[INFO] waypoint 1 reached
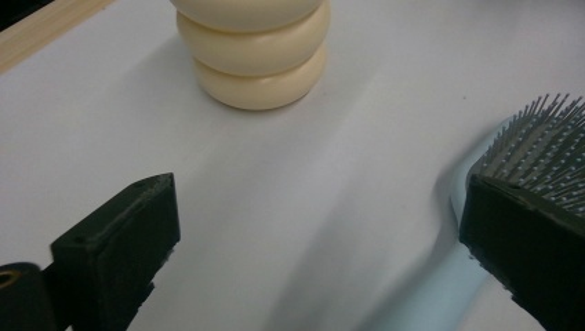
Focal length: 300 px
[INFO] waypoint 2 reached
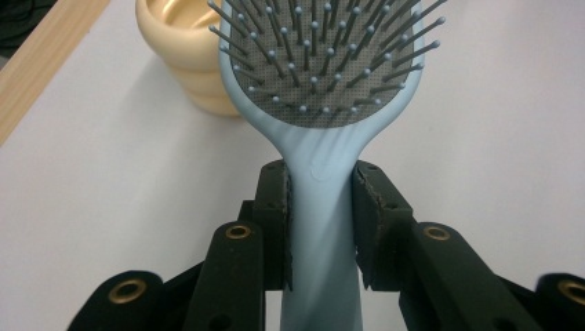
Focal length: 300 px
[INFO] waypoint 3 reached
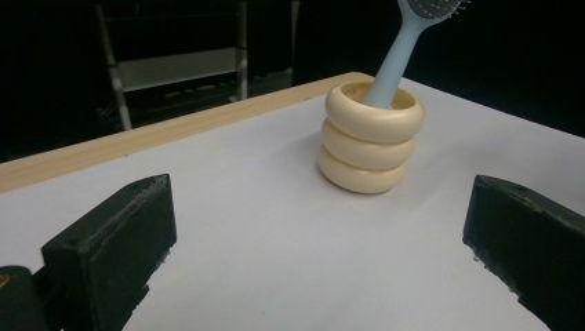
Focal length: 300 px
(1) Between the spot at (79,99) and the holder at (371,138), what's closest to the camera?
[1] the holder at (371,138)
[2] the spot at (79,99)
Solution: 1
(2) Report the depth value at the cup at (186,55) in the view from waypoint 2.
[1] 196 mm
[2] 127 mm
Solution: 1
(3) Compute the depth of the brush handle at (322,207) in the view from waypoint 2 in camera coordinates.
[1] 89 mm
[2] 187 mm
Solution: 1
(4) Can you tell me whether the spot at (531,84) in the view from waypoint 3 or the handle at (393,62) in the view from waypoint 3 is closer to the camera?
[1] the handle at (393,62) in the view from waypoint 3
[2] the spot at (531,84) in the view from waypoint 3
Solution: 1
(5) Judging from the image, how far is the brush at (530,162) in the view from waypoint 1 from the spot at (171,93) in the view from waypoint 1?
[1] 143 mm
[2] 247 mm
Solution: 2
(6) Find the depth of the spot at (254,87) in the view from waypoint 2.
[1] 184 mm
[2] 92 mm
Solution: 2
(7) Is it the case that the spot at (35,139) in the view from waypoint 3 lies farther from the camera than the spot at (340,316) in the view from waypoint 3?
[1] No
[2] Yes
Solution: 2
